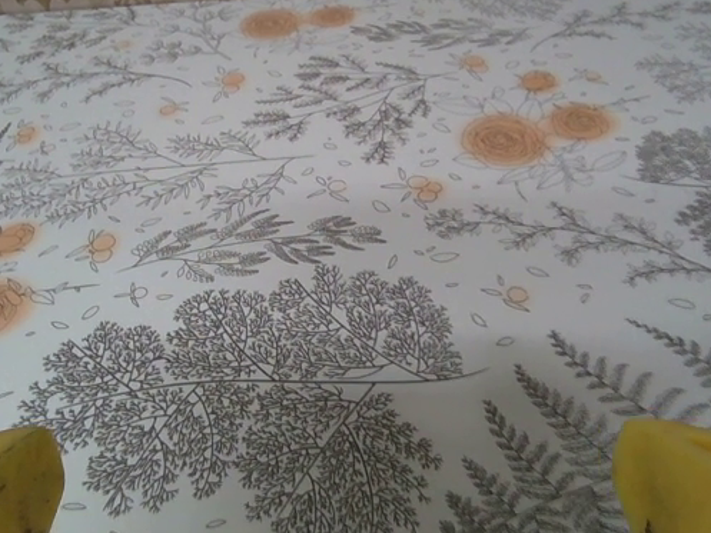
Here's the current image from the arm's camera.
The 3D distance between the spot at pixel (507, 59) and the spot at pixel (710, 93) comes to 10.5 centimeters.
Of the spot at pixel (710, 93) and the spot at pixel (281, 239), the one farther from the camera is the spot at pixel (710, 93).
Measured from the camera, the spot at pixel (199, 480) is 17.6 centimeters away.
